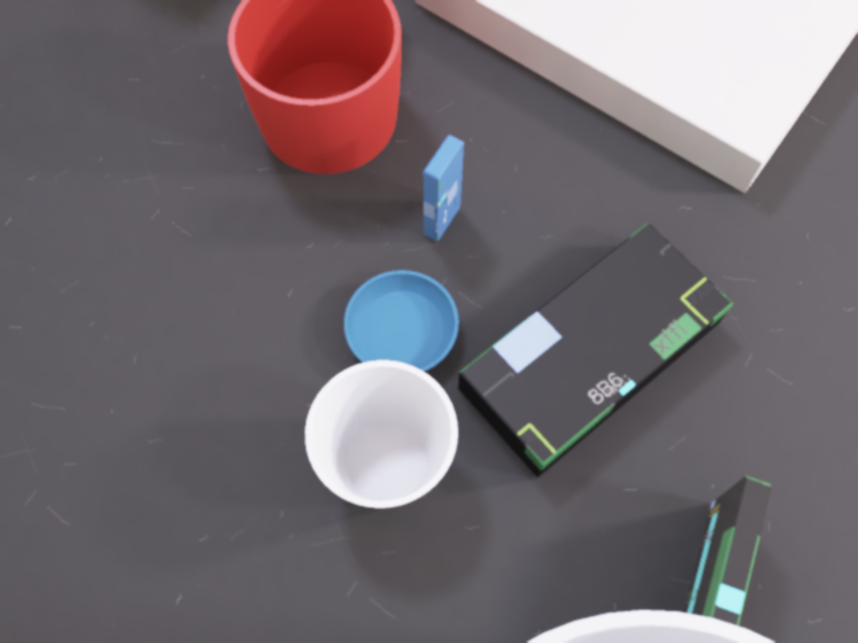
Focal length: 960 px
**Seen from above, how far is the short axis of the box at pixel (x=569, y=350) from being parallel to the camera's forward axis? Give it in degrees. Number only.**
40

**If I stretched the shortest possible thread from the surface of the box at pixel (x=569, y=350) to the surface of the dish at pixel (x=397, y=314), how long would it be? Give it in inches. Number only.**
0.5

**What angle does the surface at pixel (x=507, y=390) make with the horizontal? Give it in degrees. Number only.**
0

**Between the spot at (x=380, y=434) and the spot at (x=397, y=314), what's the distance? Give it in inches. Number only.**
2.4

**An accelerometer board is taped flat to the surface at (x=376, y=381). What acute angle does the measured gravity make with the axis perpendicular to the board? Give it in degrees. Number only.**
78

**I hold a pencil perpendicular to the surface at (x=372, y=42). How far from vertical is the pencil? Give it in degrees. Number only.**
86

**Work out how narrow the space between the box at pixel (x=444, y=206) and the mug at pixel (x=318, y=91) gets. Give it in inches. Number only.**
1.7

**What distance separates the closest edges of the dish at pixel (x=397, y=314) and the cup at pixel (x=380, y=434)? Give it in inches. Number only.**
0.6

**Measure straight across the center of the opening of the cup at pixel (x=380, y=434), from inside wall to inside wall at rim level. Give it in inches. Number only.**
2.3

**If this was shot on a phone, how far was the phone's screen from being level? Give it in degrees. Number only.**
23

